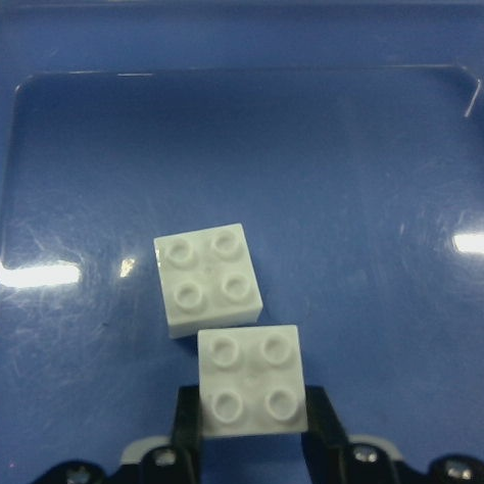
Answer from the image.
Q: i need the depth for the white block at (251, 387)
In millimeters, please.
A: 145 millimeters
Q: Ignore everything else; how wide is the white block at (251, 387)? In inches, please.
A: 1.3 inches
